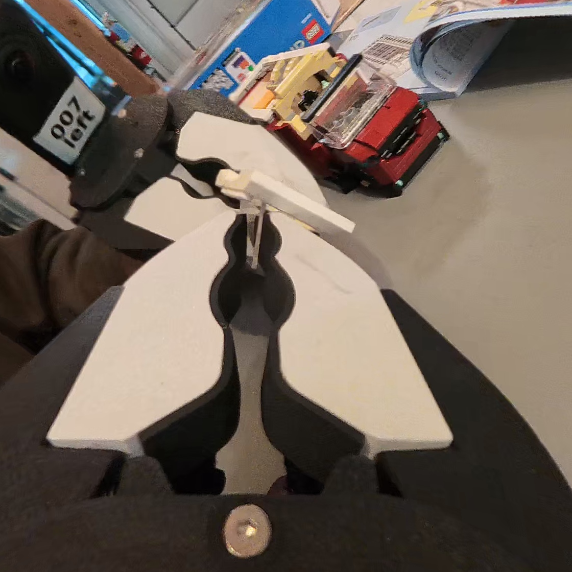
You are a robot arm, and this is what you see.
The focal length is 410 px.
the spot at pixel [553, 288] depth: 6.1 in
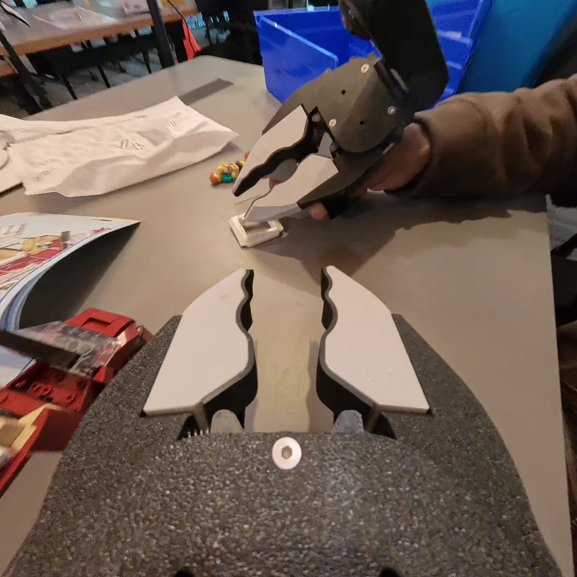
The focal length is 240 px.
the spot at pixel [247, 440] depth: 2.0 in
